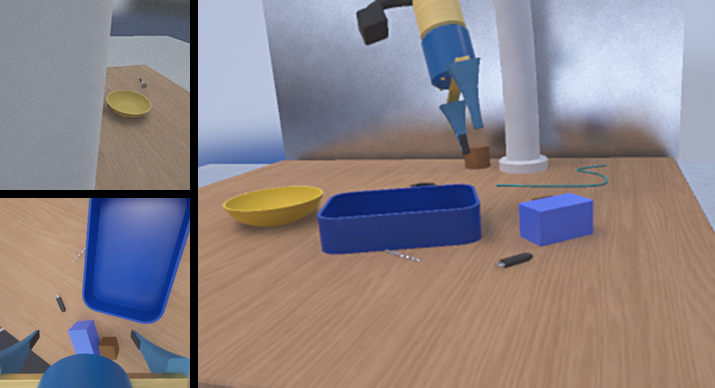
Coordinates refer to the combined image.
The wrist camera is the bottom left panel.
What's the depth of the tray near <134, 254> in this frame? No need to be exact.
about 0.22 m
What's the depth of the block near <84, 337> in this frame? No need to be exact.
about 0.25 m
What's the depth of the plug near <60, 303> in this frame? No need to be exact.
about 0.29 m
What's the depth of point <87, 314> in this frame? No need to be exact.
about 0.28 m
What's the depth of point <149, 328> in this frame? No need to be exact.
about 0.25 m
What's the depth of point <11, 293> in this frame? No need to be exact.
about 0.35 m
